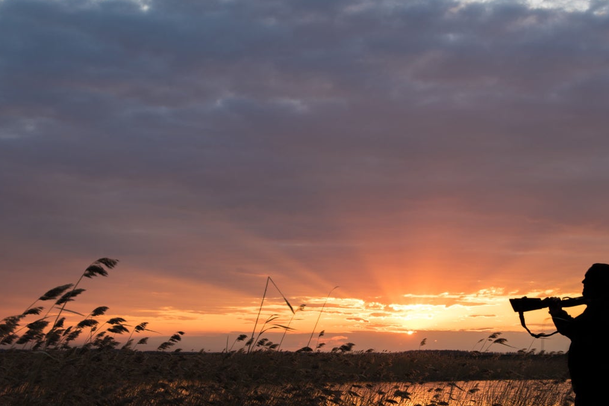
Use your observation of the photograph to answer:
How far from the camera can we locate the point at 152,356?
29.4 ft

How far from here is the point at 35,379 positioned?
260 inches

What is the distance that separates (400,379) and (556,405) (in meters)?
2.80

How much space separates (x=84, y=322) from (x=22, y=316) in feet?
2.94

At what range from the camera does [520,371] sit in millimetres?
10830

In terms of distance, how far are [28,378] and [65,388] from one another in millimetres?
361

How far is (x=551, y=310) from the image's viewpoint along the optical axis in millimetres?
6336

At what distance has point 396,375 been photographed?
1232 cm

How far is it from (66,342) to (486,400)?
780cm

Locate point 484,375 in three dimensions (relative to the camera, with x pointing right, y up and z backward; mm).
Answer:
(3121, -3001, -11333)

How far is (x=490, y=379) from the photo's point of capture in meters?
12.9

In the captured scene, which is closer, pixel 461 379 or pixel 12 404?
pixel 12 404

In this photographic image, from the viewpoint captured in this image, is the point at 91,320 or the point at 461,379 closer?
the point at 91,320

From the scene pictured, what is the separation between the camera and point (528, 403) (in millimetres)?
10263

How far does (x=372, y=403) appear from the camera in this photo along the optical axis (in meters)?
9.42

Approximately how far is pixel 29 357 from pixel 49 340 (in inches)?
39.9

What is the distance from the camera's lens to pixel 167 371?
8.34 meters

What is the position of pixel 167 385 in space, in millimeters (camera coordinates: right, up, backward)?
(-1634, -2218, -8173)

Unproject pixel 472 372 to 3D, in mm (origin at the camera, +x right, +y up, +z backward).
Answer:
(3093, -3132, -12012)

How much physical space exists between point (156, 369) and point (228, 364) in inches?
35.7

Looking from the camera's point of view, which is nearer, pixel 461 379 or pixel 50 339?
pixel 50 339
